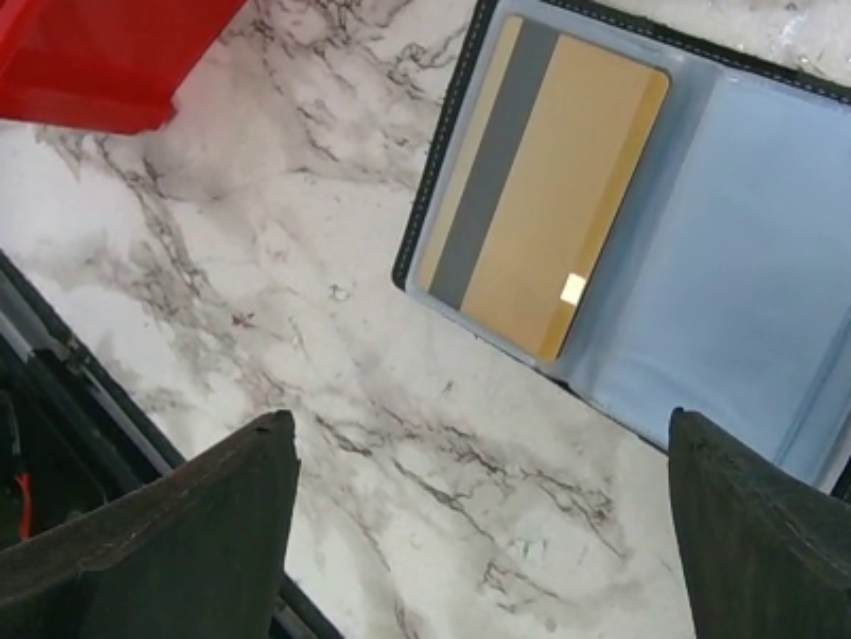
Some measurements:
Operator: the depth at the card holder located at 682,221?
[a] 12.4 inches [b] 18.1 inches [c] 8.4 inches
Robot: [c]
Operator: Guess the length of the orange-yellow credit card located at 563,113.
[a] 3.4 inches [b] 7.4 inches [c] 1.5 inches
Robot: [a]
